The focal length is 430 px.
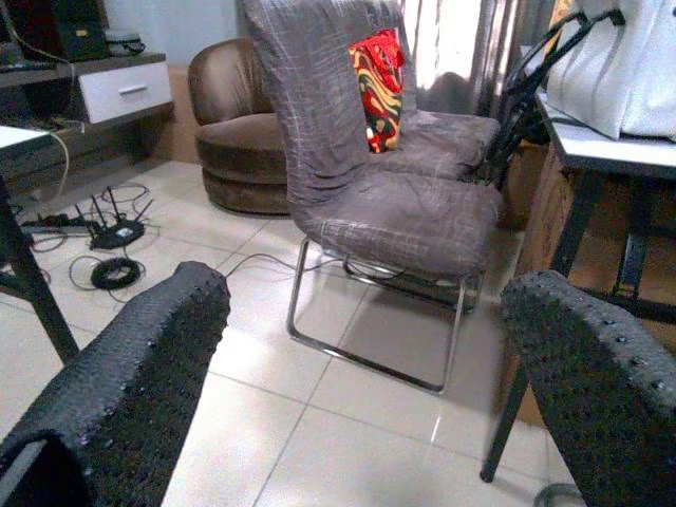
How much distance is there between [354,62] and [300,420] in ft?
3.25

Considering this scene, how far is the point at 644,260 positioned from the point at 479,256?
11.67 inches

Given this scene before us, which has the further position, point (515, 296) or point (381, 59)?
point (381, 59)

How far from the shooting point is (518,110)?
0.83 meters

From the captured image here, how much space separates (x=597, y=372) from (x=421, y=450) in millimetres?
964

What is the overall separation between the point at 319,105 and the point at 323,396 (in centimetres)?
70.2

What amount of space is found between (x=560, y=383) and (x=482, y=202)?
1.02 metres

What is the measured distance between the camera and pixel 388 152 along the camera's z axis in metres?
1.35

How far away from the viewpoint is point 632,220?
62.0 centimetres

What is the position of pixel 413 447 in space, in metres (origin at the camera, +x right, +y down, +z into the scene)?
(0.170, 0.431, 0.934)

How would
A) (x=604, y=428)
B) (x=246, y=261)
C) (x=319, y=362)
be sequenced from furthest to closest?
(x=246, y=261) → (x=319, y=362) → (x=604, y=428)

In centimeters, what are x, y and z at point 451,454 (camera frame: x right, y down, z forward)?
(25.0, 44.2, 92.2)

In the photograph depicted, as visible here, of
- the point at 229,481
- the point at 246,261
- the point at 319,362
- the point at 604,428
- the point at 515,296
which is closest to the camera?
the point at 604,428

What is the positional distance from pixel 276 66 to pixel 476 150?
31.44 inches

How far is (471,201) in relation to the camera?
3.432 feet

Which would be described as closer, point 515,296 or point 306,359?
point 515,296

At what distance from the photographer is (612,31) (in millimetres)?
567

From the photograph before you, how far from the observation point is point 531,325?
91mm

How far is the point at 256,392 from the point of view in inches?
41.26

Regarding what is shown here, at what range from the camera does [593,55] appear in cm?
59.9

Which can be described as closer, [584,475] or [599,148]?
[584,475]

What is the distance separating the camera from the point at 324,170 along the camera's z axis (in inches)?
40.45

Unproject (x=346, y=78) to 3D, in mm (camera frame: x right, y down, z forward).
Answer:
(28, -457, 1125)
